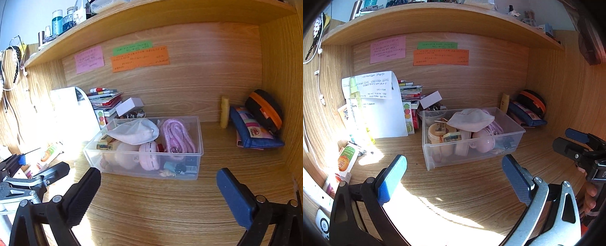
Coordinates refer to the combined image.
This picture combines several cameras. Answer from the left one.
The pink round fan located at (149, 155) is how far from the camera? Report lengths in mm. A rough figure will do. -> 247 millimetres.
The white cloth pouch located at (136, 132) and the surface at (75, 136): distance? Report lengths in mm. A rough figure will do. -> 345 millimetres.
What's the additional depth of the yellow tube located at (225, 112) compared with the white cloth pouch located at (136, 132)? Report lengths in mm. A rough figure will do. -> 115 millimetres.
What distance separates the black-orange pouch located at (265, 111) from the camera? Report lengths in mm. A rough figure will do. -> 249 millimetres.
